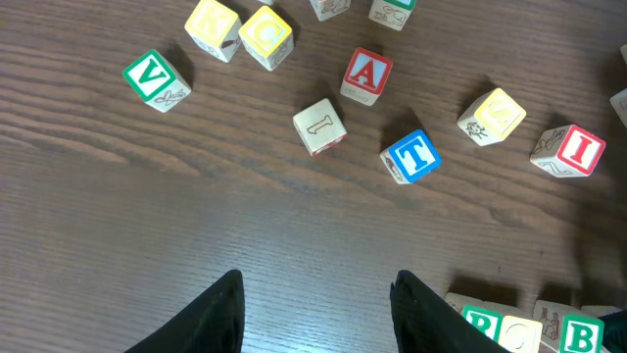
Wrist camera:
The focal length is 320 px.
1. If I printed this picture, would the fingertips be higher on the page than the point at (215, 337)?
Yes.
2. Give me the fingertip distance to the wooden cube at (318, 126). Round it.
15 centimeters away.
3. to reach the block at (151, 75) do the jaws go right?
no
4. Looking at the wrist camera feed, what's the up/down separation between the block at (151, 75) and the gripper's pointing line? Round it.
You need 4 centimeters up.
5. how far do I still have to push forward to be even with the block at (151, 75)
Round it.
Something like 17 centimeters.
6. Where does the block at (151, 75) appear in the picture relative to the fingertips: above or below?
The block at (151, 75) appears above the fingertips in the picture.
